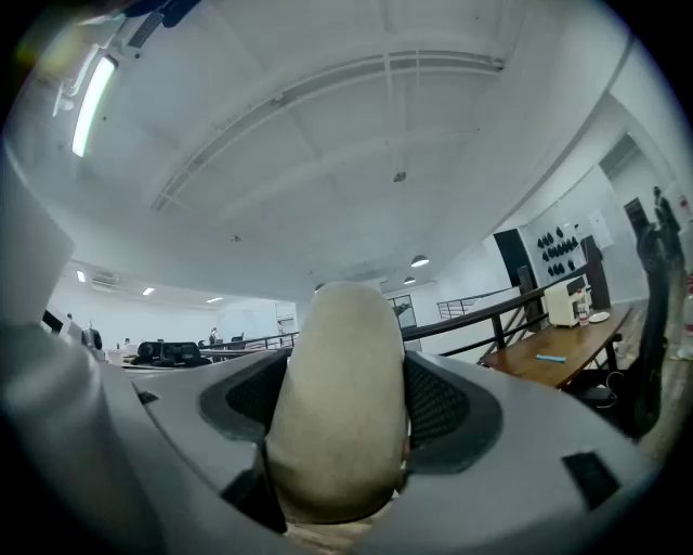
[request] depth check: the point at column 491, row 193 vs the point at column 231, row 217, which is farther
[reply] The point at column 231, row 217 sits farther back.
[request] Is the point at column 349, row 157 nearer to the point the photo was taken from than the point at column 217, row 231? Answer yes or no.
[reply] yes
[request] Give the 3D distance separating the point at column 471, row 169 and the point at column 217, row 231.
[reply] Somewhere around 5.28 metres.
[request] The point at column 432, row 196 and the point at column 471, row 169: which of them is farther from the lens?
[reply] It's the point at column 432, row 196.
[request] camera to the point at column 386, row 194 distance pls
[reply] Its depth is about 3.21 metres.
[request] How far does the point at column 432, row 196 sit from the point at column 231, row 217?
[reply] 4.46 metres
